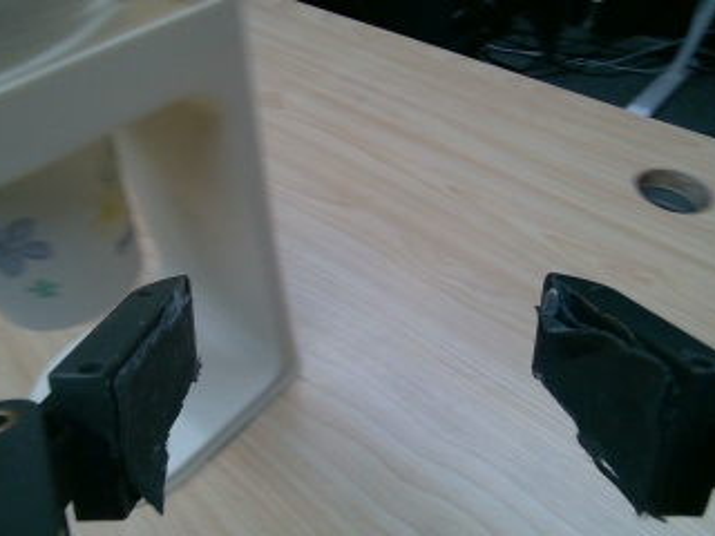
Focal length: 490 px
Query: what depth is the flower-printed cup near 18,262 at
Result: 12.9 cm.
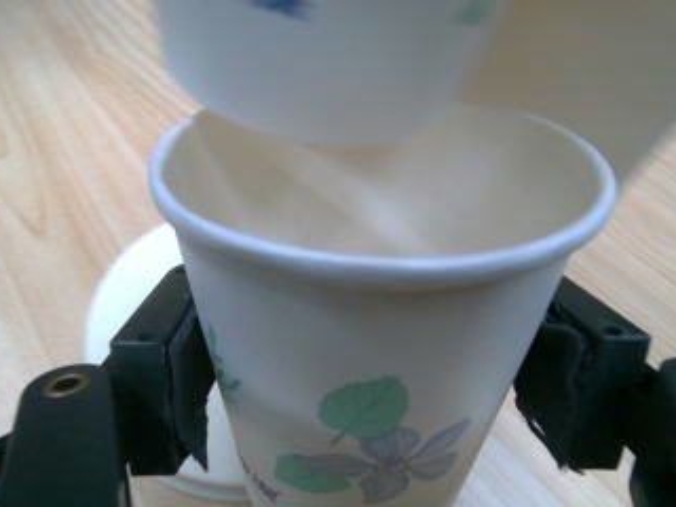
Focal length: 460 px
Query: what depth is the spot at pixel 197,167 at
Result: 7.6 cm.
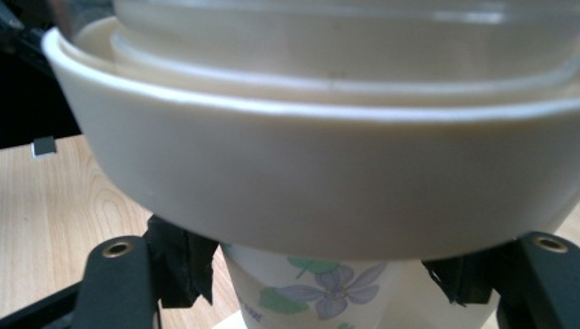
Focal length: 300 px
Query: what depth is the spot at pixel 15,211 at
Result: 26.8 cm.
